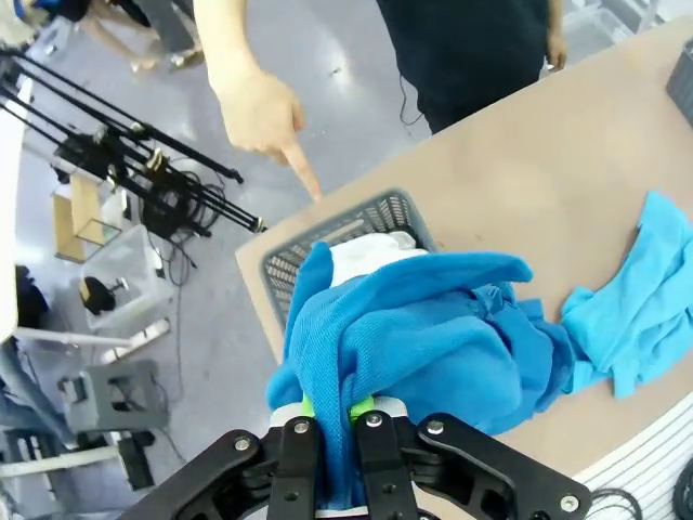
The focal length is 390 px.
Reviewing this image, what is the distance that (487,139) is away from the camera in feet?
1.984

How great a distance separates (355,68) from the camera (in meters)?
1.732

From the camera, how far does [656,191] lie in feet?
1.665

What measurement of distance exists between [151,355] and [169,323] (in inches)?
8.07

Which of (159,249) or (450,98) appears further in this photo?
(159,249)

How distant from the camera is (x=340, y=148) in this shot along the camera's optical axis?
1664mm

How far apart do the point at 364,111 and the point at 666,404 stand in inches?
62.54

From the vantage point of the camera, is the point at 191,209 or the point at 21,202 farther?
the point at 21,202

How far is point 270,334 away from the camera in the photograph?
0.635 metres

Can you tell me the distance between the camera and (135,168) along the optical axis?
1.055 metres

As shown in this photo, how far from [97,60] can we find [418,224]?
10.945 ft

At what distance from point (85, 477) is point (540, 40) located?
9.394 ft

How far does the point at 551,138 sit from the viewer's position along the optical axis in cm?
57.5

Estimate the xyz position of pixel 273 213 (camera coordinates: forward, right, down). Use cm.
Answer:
(169.0, -32.7, -21.6)

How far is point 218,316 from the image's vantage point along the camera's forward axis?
1668 millimetres

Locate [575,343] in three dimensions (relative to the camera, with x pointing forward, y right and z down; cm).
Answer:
(48.9, 32.6, 11.6)

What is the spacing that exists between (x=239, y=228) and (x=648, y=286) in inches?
62.39

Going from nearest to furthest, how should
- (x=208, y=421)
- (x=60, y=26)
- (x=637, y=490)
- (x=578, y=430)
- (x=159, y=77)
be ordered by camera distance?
(x=578, y=430)
(x=637, y=490)
(x=208, y=421)
(x=159, y=77)
(x=60, y=26)

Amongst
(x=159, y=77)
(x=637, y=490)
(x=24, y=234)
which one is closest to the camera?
(x=637, y=490)

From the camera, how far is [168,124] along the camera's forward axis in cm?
200.1

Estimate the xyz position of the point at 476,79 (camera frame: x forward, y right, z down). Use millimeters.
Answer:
(707, 262, -372)

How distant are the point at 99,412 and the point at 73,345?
2.961 feet
